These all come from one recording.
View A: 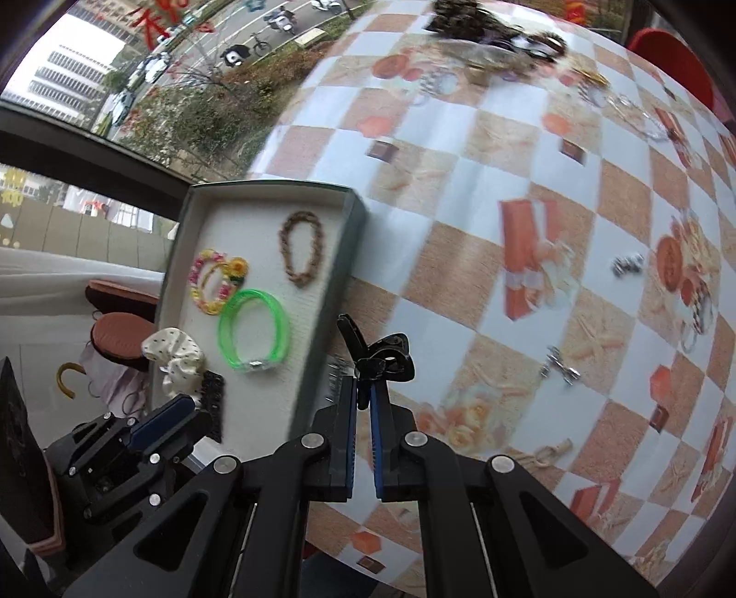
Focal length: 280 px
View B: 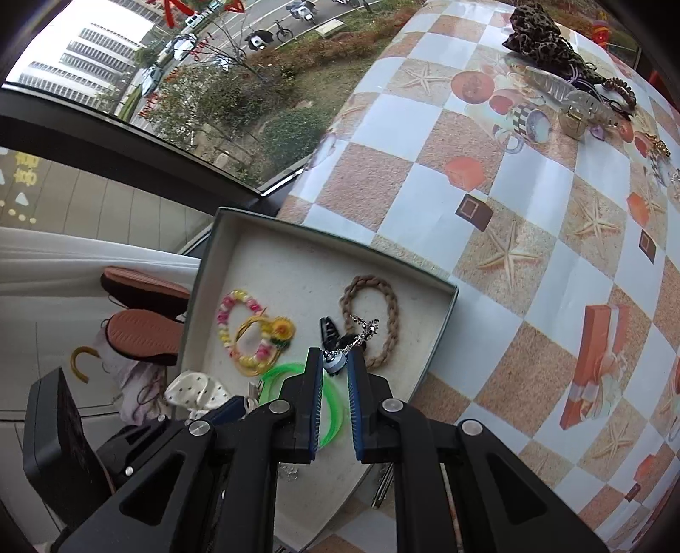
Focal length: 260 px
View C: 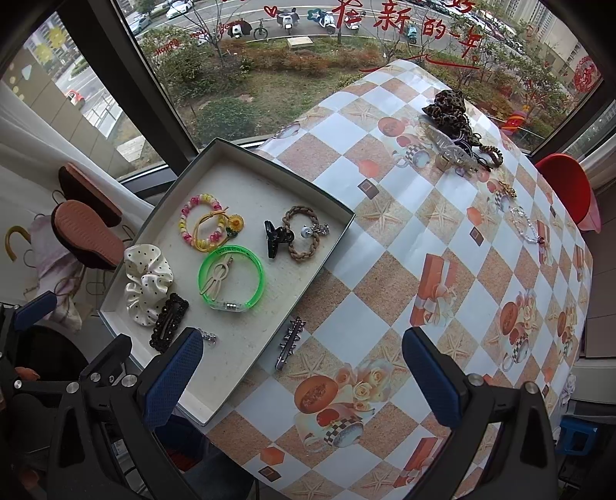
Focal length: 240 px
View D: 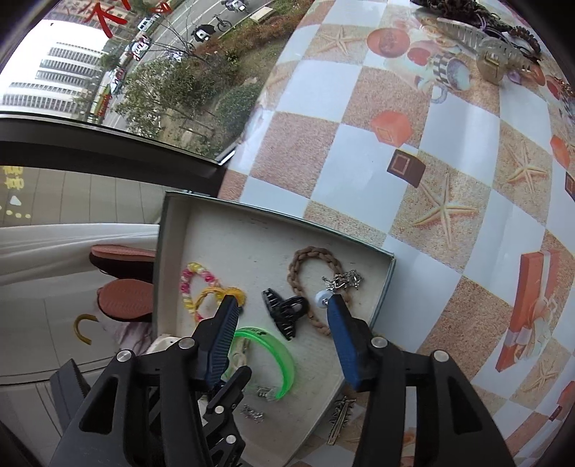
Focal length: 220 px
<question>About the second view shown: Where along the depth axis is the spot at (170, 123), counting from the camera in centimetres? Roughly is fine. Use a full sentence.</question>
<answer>The spot at (170, 123) is at a depth of 290cm.</answer>
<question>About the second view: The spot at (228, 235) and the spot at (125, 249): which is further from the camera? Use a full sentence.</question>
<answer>Checking the spot at (228, 235) against the spot at (125, 249), the farther from the camera turns out to be the spot at (125, 249).</answer>
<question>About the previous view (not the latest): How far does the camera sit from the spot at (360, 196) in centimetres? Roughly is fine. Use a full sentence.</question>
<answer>The camera sees the spot at (360, 196) at a depth of 29cm.</answer>
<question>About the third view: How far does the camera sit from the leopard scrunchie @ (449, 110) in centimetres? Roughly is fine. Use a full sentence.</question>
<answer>From the lens, the leopard scrunchie @ (449, 110) is about 29cm away.</answer>
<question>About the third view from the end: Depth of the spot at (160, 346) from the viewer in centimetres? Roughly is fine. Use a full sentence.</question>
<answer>The spot at (160, 346) has a depth from the camera of 42cm.</answer>
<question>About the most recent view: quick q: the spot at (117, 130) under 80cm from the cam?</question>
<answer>Yep</answer>
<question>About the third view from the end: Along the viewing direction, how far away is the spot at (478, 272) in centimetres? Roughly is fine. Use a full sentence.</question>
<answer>The spot at (478, 272) lies at roughly 16cm from the camera.</answer>
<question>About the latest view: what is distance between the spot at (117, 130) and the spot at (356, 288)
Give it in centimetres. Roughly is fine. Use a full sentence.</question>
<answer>The direct distance between the spot at (117, 130) and the spot at (356, 288) works out to 62cm.</answer>
